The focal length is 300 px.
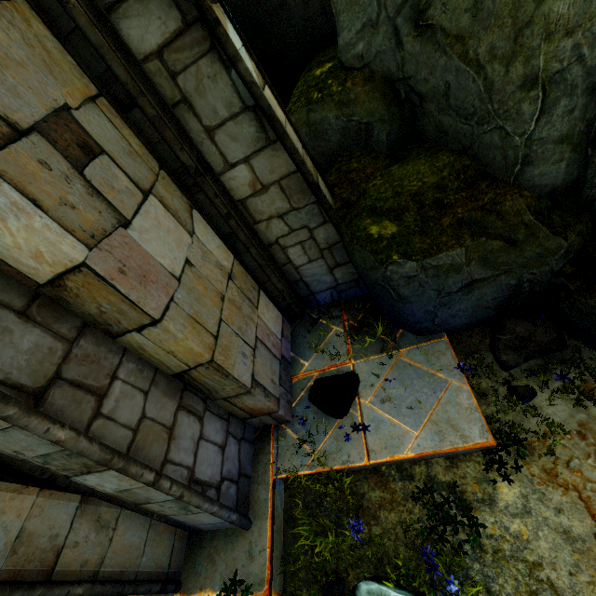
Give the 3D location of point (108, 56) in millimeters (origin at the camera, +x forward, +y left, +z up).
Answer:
(2303, 1464, 1867)

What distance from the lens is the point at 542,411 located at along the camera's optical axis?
9.07 ft

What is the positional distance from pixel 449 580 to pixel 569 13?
411 centimetres

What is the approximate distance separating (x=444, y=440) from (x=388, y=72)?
13.9 feet

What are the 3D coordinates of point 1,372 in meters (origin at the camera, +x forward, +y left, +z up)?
(1.68, 1.67, -0.42)

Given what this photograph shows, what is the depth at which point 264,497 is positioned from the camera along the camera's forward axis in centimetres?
317

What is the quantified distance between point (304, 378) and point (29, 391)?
9.25ft

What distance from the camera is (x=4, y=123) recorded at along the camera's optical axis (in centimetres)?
164

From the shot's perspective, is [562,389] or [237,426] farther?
[237,426]

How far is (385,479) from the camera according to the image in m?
2.98

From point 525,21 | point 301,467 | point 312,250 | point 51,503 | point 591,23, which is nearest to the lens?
point 591,23

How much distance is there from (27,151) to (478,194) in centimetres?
357

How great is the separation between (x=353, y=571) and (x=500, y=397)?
6.95ft

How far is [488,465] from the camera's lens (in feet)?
8.67

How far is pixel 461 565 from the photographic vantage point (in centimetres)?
236

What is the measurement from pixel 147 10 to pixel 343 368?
12.6 feet

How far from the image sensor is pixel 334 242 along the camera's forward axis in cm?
381

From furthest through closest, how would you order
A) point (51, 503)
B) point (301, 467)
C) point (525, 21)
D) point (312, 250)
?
point (312, 250), point (301, 467), point (51, 503), point (525, 21)

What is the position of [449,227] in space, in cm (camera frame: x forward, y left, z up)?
(296, -150, 70)

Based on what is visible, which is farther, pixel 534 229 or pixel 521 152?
pixel 534 229

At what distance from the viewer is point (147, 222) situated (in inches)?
96.0

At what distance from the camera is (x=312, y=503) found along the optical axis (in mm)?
3133

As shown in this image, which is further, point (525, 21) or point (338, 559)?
point (338, 559)
